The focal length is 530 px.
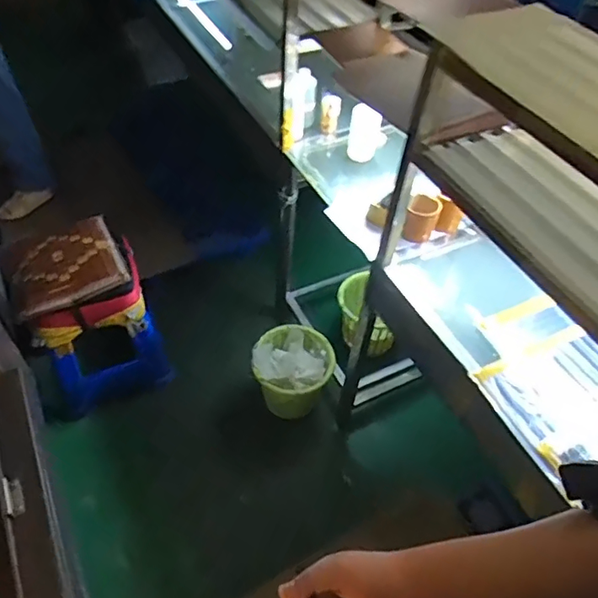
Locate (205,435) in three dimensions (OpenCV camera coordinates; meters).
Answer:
(-0.297, 0.431, 1.672)

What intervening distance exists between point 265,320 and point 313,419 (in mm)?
476

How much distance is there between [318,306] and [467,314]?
59.9 centimetres

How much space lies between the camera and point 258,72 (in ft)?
6.98

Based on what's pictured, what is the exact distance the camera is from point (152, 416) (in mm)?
1674

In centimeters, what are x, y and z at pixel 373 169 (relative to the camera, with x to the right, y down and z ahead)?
(21.0, -36.4, 148.8)

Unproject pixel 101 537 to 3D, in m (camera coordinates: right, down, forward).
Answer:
(-0.522, 0.631, 1.394)

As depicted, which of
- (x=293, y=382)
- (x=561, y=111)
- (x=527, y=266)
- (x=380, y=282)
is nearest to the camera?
(x=561, y=111)

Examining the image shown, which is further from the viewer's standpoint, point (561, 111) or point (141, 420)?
point (141, 420)

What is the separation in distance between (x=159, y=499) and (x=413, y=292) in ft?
3.08

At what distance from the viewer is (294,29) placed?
1.25m

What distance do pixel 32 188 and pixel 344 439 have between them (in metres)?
1.55

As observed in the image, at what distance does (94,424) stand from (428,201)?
3.764 ft

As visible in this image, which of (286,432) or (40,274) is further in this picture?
(286,432)

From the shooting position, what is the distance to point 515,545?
435mm

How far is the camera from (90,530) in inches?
54.77

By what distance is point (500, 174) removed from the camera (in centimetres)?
94.5

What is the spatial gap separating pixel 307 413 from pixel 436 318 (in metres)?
0.80

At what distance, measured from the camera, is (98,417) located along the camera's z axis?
1.60 metres

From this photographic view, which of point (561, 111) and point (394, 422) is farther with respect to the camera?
point (394, 422)

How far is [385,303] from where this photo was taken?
123.4cm

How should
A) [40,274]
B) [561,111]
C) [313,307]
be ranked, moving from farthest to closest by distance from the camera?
[313,307], [40,274], [561,111]

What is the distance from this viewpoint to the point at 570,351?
3.462 ft
